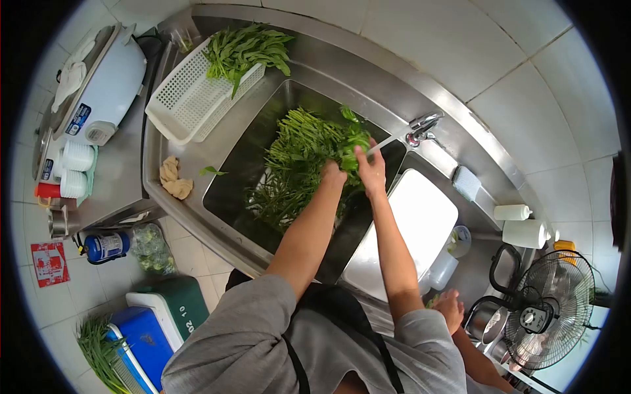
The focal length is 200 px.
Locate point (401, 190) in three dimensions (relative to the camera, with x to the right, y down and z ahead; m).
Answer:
(0.226, -0.032, 0.519)

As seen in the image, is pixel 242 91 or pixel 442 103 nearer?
pixel 442 103

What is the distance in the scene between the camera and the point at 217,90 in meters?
0.495

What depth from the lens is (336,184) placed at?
0.432 meters

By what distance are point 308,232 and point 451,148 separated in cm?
49.3

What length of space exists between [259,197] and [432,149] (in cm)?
68.5

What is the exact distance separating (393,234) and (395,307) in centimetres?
14.3

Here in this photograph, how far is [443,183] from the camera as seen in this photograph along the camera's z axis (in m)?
0.649

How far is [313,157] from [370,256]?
1.248ft

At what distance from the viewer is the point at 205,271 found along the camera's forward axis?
1242 mm

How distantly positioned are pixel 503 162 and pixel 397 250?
418 millimetres

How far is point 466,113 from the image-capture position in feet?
1.190

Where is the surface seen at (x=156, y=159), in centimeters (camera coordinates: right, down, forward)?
(-48.9, -12.7, 45.2)

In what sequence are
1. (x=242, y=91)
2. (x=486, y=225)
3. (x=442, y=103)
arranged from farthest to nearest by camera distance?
(x=486, y=225), (x=242, y=91), (x=442, y=103)

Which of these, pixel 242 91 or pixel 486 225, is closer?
pixel 242 91

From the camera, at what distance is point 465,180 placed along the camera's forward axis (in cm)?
48.9

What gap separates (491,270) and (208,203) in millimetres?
1204

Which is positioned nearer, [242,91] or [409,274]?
[409,274]

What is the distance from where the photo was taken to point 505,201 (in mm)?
473

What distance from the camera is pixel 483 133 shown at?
36.6cm

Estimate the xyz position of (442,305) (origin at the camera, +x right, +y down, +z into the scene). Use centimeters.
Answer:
(28.7, 24.0, 35.9)

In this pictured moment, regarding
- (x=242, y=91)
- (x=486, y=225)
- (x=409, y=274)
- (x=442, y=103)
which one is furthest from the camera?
(x=486, y=225)

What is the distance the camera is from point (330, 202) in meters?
0.398
